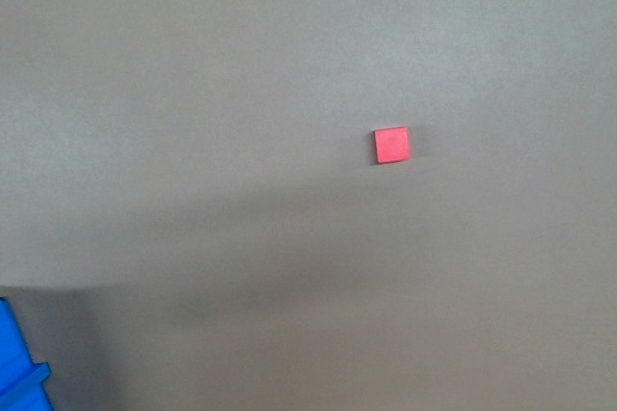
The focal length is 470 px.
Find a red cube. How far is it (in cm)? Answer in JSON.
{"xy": [392, 144], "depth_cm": 50.8}
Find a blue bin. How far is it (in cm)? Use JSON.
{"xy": [2, 409], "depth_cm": 54.5}
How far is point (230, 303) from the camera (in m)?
0.595
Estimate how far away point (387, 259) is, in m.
0.577
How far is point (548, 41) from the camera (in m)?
0.505
